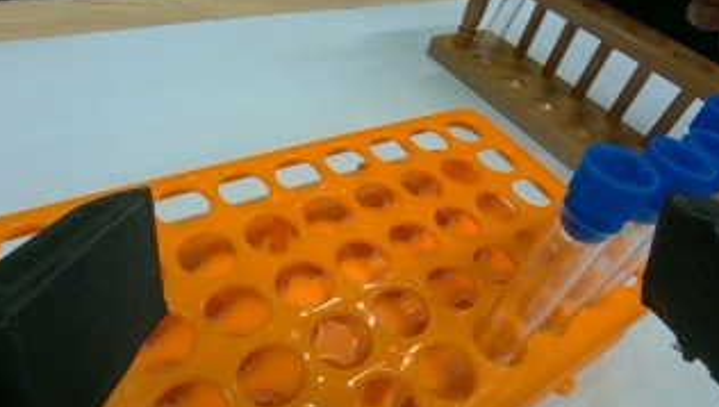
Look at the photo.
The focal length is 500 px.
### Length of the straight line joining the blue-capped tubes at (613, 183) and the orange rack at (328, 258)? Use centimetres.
9.1 centimeters

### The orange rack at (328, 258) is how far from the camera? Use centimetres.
16.4 centimeters

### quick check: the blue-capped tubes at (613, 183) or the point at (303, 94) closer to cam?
The blue-capped tubes at (613, 183)

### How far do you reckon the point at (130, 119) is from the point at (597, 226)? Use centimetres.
24.2 centimeters

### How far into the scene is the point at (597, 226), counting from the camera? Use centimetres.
11.0 centimeters

